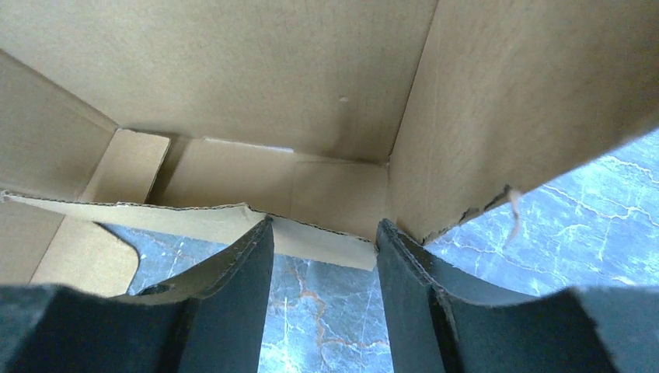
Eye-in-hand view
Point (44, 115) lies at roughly 18 cm from the camera.
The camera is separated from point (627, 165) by 20 cm.
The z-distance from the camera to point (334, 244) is 16 cm.
